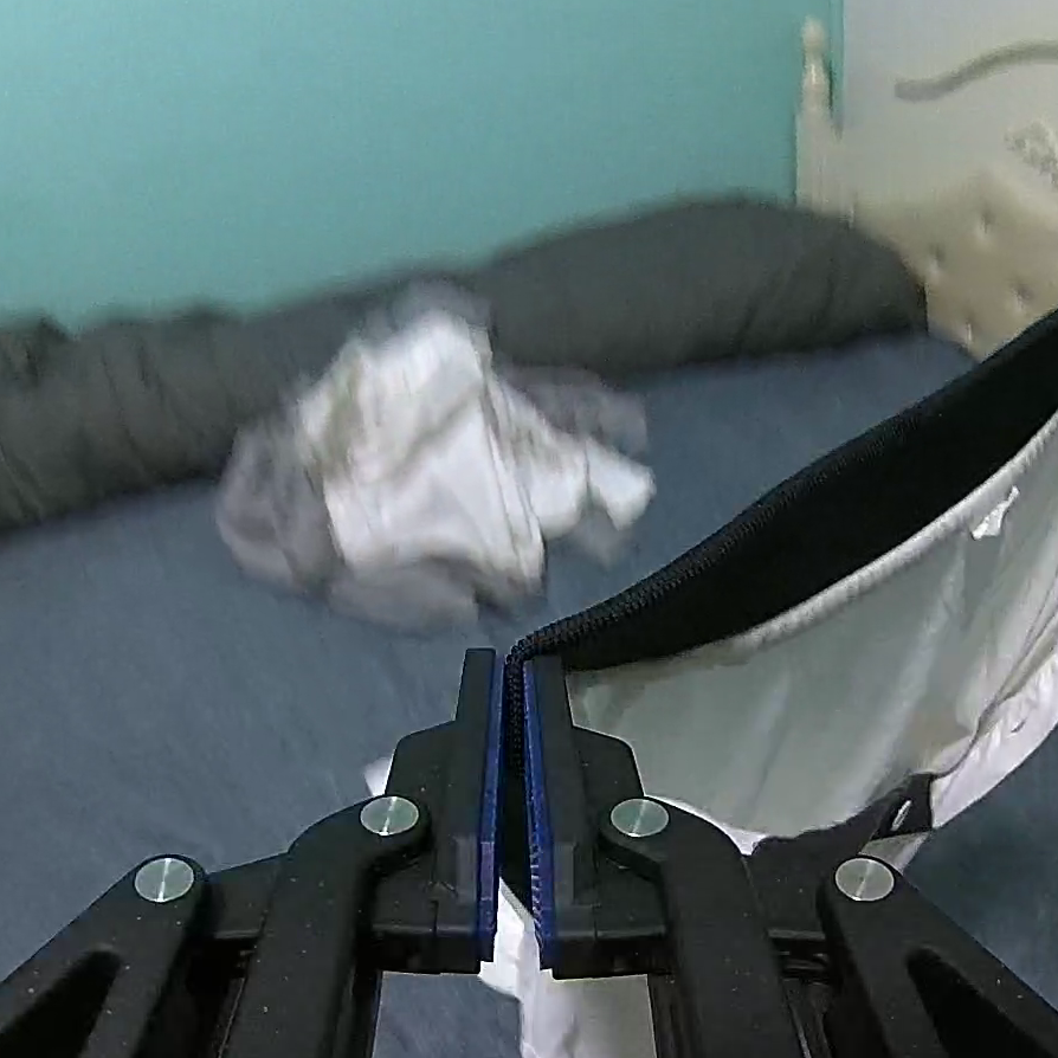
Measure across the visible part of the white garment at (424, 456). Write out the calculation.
True span ~ 29.1 cm
Edges: (325, 373), (544, 557)
Span in pixels = sqrt((544 - 325)**2 + (557 - 373)**2) = 286 px
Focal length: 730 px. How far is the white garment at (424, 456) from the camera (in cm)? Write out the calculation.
Distance = focal length * true span / span in pixels = 730 * 29.1 / 286 = 74.3 cm
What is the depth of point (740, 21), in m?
1.049
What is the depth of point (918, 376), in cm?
97.2
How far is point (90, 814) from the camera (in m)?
0.478
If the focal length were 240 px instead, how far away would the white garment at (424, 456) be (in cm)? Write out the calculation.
Distance = focal length * true span / span in pixels = 240 * 29.1 / 286 = 24.4 cm
